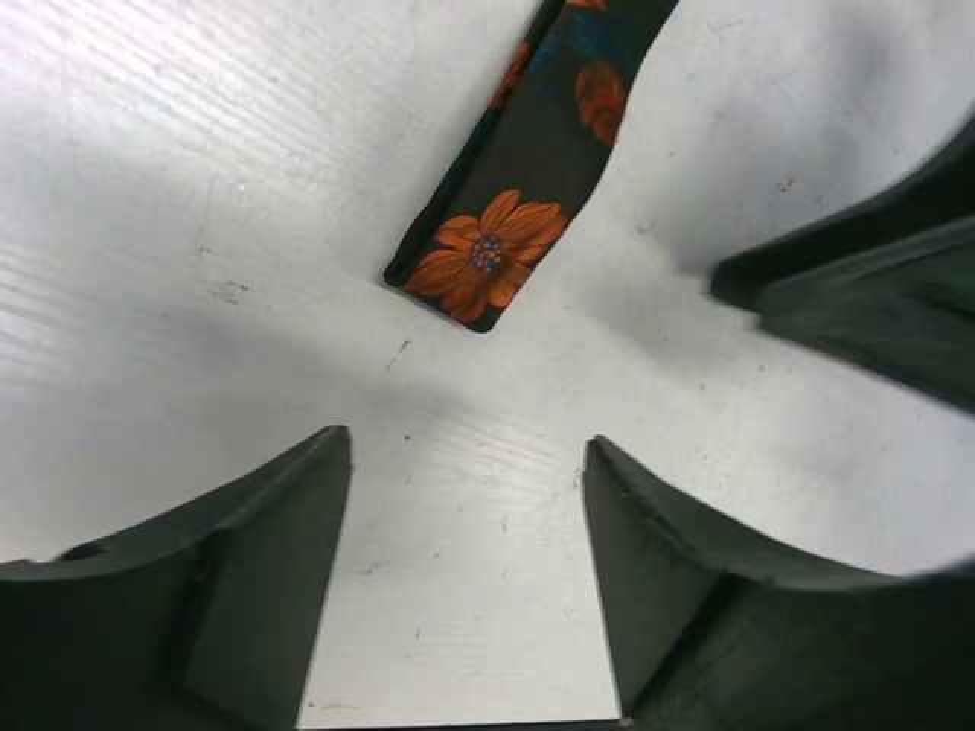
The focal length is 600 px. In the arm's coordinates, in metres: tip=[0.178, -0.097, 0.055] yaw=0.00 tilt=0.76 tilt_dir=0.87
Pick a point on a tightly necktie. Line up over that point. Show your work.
Tightly necktie: pixel (526, 171)
Going straight down, the gripper lands at: (393, 386)
Offset right in the picture ≈ 0.030 m
Offset up in the picture ≈ 0.063 m
Picture right, in the arm's axes = (cos(yaw), sin(yaw)) = (cos(0.00), sin(0.00)) = (1.000, 0.000)
Picture up, in the arm's axes = (-sin(yaw), cos(yaw)) = (0.000, 1.000)
Move = offset right × picture right + offset up × picture up = 0.030 × (1.000, 0.000) + 0.063 × (0.000, 1.000) = (0.030, 0.063) m
Target = tip + move = (0.178, -0.097) + (0.030, 0.063) = (0.208, -0.034) m
Distance to move = √(0.030² + 0.063²) = 0.070 m
Lined up before moving (within 0.02 m)? 0.070 ≥ 0.02, so no
